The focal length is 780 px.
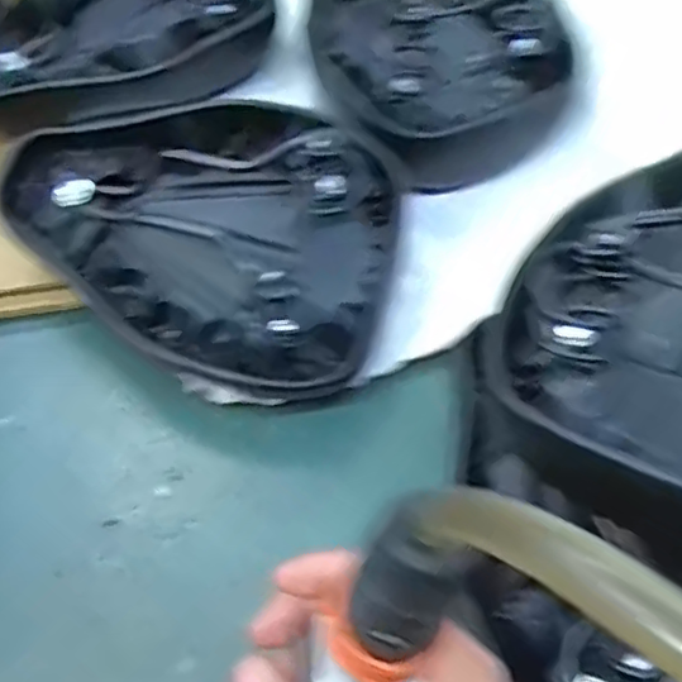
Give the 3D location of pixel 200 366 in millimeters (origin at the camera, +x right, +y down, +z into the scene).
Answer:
(-93, 17, 515)

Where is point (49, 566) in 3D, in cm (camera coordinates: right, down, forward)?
(-18.2, 14.1, 48.3)

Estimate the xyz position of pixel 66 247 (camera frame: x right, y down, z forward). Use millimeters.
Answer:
(-188, -64, 529)

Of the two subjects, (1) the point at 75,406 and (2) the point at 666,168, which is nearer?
(2) the point at 666,168

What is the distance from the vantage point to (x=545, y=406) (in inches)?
14.05

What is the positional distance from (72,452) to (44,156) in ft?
0.656

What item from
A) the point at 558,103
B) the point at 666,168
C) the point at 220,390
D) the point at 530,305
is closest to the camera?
the point at 530,305

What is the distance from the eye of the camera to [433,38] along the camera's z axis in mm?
561

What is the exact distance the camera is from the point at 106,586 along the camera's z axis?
0.478m

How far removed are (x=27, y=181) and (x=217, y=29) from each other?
204 mm

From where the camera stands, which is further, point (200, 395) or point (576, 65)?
point (576, 65)

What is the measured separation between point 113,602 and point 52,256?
233mm

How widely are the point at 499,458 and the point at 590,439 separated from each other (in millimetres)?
120

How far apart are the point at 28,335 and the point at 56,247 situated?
0.075m

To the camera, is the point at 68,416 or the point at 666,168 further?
the point at 68,416

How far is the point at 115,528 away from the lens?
496mm

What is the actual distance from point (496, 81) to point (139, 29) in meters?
0.294

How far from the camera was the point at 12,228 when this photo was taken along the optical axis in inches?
21.09

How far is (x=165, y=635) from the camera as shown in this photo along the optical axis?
46.0 centimetres

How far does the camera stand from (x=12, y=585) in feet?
1.567

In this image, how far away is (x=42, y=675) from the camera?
0.450 m

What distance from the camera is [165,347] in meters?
0.512

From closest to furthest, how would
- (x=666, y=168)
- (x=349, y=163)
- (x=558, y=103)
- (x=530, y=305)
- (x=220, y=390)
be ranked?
(x=530, y=305)
(x=666, y=168)
(x=349, y=163)
(x=220, y=390)
(x=558, y=103)
